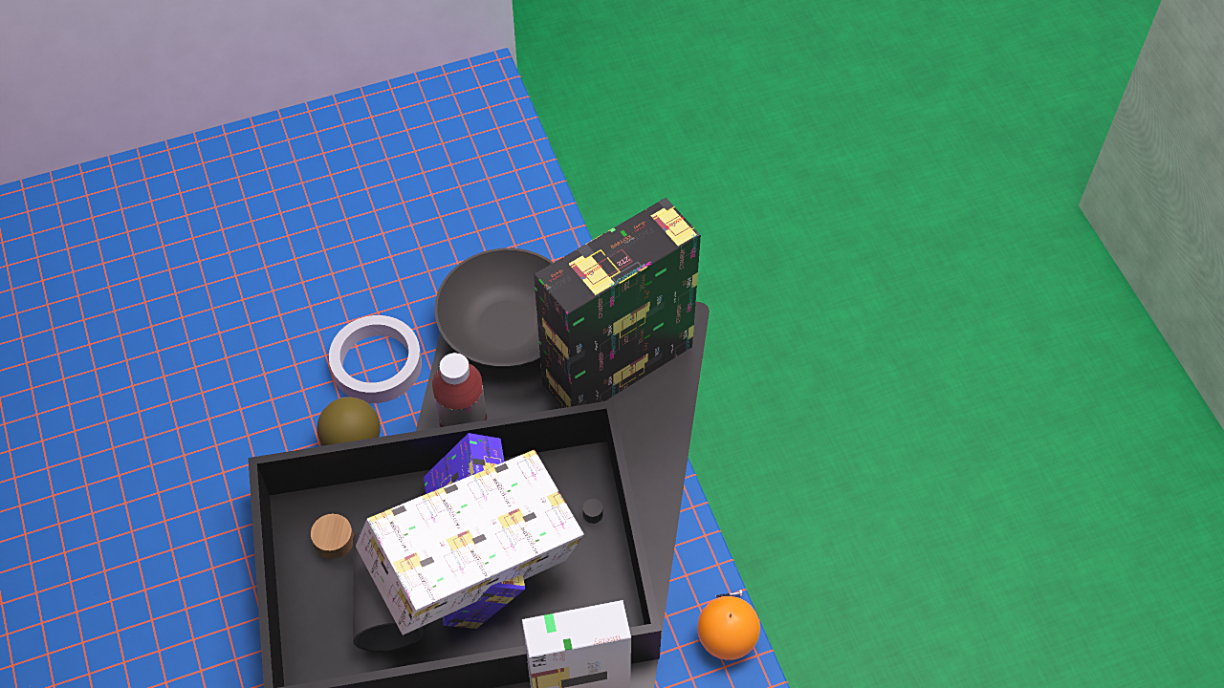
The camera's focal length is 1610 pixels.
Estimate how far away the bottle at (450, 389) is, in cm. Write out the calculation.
True size ≈ 5.2 cm
Edge pixels: (433, 392), (482, 384)
Size in the image = √((482 - 433)² + (392 - 384)²) = 50 px
Distance from the camera = focal length × true size / size in the image = 1610 × 5.2 / 50 = 167.4 cm
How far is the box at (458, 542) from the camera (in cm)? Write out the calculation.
True size ≈ 19.8 cm
Edge pixels: (374, 581), (561, 496)
Size in the image = √((561 - 374)² + (581 - 496)²) = 205 px
Distance from the camera = focal length × true size / size in the image = 1610 × 19.8 / 205 = 155.5 cm
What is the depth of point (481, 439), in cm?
163.7
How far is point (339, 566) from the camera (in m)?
1.662
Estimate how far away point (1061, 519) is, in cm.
269.1
